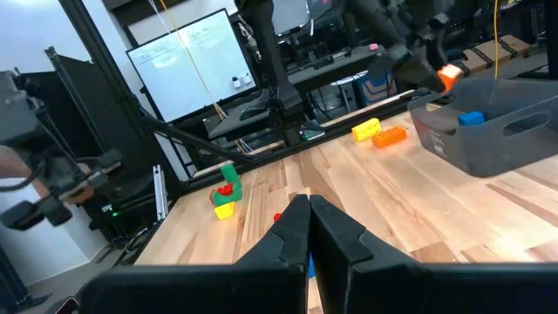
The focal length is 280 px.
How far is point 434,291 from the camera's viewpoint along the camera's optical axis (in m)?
0.036

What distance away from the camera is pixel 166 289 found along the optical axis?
35 millimetres

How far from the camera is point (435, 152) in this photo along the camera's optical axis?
48.6 cm

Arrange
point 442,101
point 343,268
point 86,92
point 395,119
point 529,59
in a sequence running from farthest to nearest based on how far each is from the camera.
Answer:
point 529,59 → point 86,92 → point 395,119 → point 442,101 → point 343,268

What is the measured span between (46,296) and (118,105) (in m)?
2.989

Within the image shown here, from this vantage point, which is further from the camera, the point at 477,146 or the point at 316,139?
the point at 316,139

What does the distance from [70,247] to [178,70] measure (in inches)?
92.48

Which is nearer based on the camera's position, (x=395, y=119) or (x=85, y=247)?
(x=395, y=119)

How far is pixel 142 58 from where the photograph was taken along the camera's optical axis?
3.618 m

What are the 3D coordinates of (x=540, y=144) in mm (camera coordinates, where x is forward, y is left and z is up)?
(364, -332, 17)

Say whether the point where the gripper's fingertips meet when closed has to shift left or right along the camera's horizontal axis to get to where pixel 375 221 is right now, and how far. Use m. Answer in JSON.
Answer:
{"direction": "right", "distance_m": 0.114}

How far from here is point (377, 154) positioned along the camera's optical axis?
22.85 inches

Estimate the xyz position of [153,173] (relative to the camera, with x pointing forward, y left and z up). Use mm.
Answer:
(774, 363, -44)

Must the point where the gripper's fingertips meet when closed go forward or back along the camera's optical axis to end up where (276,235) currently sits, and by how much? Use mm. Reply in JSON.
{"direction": "back", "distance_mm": 37}

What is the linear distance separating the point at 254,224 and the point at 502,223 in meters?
0.360

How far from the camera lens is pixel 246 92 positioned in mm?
3807

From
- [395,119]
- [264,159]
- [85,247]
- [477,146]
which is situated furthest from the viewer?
[85,247]

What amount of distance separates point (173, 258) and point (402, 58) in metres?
0.494

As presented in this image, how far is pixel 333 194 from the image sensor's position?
500 mm

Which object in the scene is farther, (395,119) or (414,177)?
(395,119)

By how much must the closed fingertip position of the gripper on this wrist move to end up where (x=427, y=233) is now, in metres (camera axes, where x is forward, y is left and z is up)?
(0.226, -0.159, -0.072)

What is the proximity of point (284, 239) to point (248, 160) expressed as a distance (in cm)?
73.9

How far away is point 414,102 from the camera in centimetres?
52.6

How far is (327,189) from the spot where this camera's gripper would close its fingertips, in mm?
423

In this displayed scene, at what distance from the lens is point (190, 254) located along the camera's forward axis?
1.635ft

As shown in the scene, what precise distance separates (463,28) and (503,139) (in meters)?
2.432

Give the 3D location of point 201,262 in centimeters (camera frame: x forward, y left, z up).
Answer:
(45.9, 13.6, -17.2)
